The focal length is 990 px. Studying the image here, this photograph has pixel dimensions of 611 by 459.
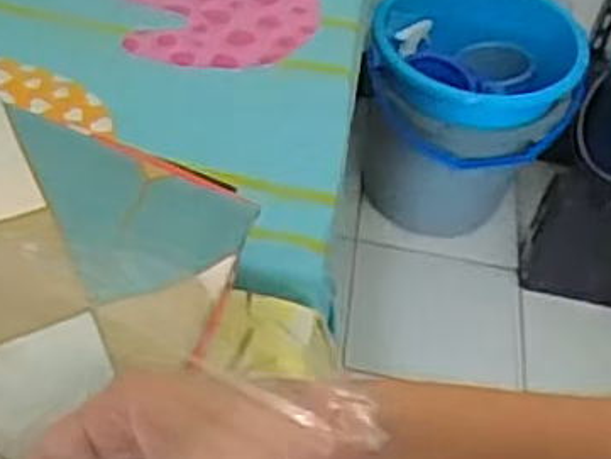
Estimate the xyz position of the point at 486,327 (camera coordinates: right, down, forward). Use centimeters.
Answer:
(32.5, 17.9, 190.9)

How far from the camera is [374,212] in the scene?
1.813 metres

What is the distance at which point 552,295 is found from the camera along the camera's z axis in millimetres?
1890

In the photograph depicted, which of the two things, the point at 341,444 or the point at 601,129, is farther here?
the point at 601,129

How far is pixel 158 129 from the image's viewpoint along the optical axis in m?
1.005

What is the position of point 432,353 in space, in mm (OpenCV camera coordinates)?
(231, 230, 1930)

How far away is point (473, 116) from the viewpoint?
1.703 m

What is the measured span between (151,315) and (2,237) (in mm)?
106

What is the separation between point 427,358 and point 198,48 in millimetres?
1088

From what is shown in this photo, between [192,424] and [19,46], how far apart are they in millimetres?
639

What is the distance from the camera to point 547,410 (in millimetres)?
399

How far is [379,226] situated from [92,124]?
1.021 meters

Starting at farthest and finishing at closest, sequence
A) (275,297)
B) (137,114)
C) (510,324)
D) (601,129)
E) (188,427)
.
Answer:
(510,324) > (601,129) > (137,114) > (275,297) > (188,427)

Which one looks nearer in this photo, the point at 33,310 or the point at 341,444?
the point at 341,444

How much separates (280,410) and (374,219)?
4.823 ft

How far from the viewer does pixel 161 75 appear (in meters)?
0.946

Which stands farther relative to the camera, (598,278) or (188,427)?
(598,278)

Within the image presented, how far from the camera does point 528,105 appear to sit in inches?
66.11

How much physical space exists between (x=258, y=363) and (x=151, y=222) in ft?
0.471

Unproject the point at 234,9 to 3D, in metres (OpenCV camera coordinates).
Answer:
(-0.074, -0.228, 1.025)

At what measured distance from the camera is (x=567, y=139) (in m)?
1.744

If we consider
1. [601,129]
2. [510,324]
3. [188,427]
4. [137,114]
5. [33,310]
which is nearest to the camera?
[188,427]

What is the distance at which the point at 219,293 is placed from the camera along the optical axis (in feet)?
2.067
